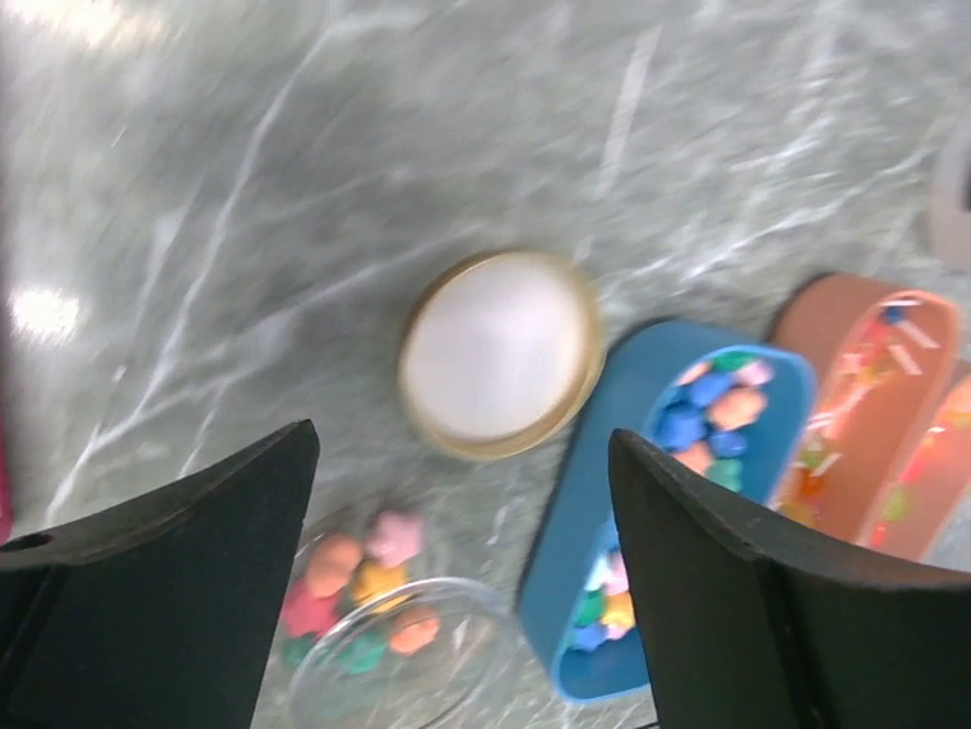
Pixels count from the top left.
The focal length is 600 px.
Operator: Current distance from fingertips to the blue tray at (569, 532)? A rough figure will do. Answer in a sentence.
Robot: The straight-line distance between the gripper tips and the blue tray is 14 centimeters.
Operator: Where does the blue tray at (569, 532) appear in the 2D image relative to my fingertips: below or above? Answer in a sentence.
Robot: In the 2D image, the blue tray at (569, 532) is below the fingertips.
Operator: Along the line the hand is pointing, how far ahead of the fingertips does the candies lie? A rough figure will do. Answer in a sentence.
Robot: Along the gripper's pointing direction, the candies lie ahead of the fingertips by 8 centimeters.
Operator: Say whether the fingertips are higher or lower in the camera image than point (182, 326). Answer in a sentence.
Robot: The fingertips are lower in the camera image.
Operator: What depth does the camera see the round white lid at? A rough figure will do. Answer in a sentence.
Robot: The z-distance from the camera to the round white lid is 24 centimeters.
